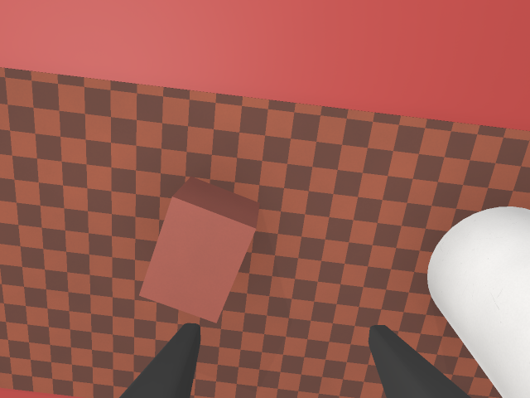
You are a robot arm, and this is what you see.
Wrist camera view: which way, up or down, to aim the gripper at the block?
[A] up [B] down
A
closer to the fingers: the point at (x=153, y=16) or the point at (x=373, y=69)
[A] the point at (x=153, y=16) [B] the point at (x=373, y=69)
B
How far does the TCP still need to travel forward to reach the level of the block?
[A] 1.0 inches [B] 1.8 inches
B
With depth held fixed, what translation aligns the gripper with the point at (x=0, y=342)?
[A] left 6.8 inches and up 2.8 inches [B] right 6.8 inches and up 2.8 inches [C] right 6.8 inches and down 2.8 inches [D] left 6.8 inches and down 2.8 inches
D
I need the approach-axis distance from the fingertips to the point at (x=0, y=342).
[A] 3.6 inches [B] 2.0 inches
A
What lateral offset separates the block from the gripper's fingertips?
[A] left 1.4 inches [B] right 1.4 inches
A
